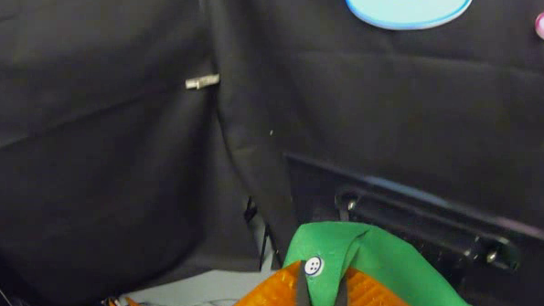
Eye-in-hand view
Operator: Is the black cloth wall at column 82, row 102 or is the small white button at column 313, row 268 the farther one from the camera?
Robot: black cloth wall
Operator: Which is further off, the clip at column 202, row 80 or the black bar handle at column 424, row 226?
Robot: clip
Operator: Estimate the camera's range to pixel column 127, row 36. (in inches) Just the number.
Robot: 29.8
Operator: What is the depth value of pixel column 289, row 275, in inches? Just the number.
Robot: 4.8
